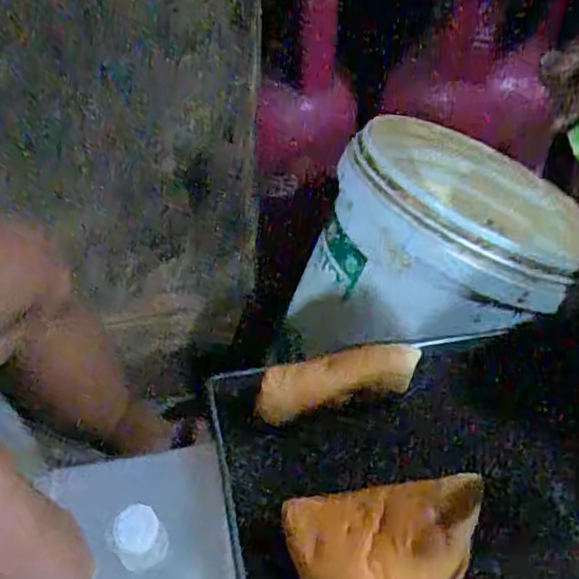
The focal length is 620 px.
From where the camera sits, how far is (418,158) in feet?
3.05

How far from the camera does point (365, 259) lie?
0.71m

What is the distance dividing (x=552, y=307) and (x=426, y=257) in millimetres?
133

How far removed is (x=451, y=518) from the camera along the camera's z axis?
1.339ft

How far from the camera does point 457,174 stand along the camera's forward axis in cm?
95.8

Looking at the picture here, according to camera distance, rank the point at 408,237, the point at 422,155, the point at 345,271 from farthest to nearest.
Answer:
the point at 422,155 → the point at 345,271 → the point at 408,237

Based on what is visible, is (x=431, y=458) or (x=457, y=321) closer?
(x=431, y=458)

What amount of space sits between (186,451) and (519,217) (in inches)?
24.05

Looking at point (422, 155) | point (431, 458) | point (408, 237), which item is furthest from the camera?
point (422, 155)

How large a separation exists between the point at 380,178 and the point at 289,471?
12.94 inches

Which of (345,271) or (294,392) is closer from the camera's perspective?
(294,392)

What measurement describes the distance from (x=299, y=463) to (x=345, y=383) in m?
0.08

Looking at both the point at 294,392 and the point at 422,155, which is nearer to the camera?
the point at 294,392

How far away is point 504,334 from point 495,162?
1.190 feet

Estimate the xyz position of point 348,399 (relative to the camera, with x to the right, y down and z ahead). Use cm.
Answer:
(5.1, 9.6, 54.0)

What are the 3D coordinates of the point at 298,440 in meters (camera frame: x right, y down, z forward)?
(0.008, 0.131, 0.538)

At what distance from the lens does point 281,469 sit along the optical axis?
1.743 feet

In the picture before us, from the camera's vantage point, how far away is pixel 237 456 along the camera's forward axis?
0.54 m

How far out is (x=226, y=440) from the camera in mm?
553

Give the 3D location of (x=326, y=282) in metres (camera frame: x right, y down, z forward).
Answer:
(0.046, -0.008, 0.771)

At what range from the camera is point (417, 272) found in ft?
2.18

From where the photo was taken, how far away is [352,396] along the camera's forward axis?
0.54 m

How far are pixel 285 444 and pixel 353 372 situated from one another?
0.09m
